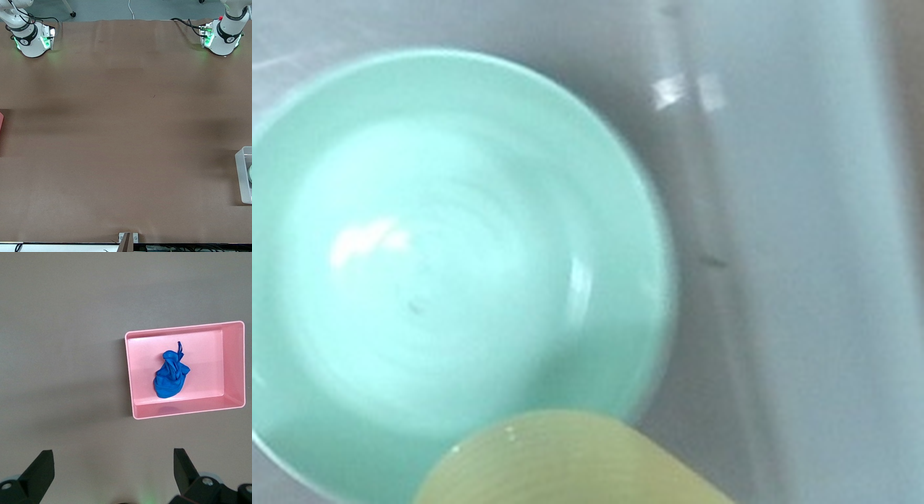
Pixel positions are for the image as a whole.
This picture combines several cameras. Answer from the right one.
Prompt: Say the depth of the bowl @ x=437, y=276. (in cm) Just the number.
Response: 30.6

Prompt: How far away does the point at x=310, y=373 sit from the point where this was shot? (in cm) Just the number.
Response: 30.4

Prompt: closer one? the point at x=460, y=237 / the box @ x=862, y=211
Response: box @ x=862, y=211

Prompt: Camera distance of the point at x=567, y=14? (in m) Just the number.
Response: 0.307

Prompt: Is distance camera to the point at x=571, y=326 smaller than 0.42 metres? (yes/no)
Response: Yes.

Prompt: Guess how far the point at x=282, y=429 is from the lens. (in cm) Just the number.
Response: 30.2

